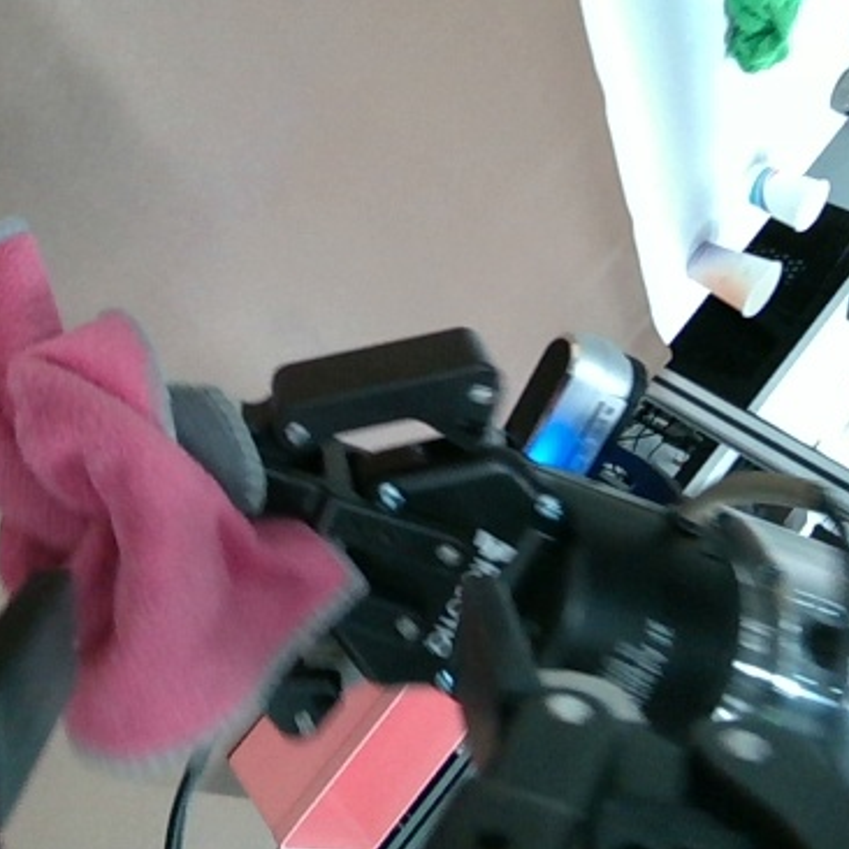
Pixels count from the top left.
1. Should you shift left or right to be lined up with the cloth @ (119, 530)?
left
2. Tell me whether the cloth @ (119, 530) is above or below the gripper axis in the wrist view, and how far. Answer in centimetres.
up by 1.1
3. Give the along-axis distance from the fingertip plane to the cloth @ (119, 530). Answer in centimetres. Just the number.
2.9
